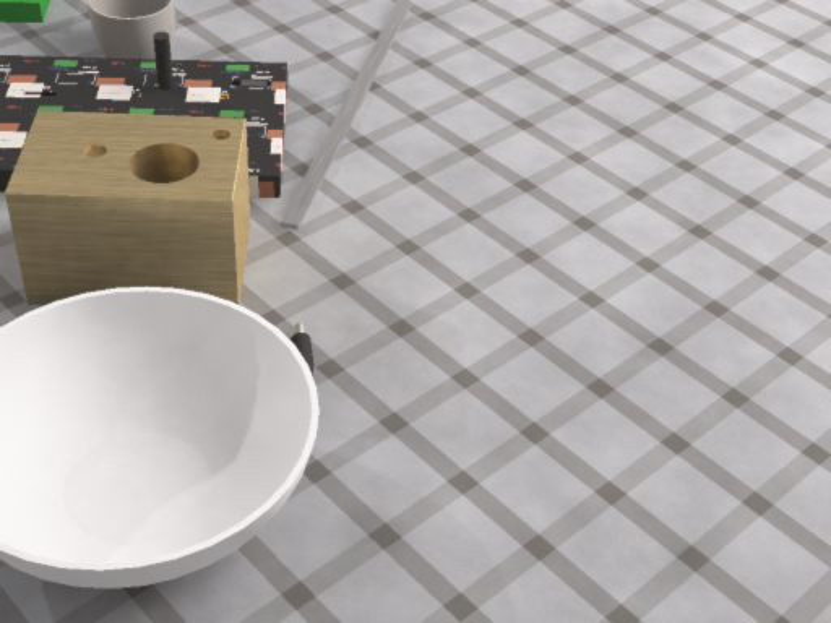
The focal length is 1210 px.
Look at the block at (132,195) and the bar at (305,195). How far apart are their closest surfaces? 0.7 inches
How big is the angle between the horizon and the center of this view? 42°
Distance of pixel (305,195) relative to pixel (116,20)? 8.1 inches
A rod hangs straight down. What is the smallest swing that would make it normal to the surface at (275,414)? 52°
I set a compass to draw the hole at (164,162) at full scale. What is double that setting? 1.4 inches
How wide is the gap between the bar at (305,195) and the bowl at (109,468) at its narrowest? 5.3 inches
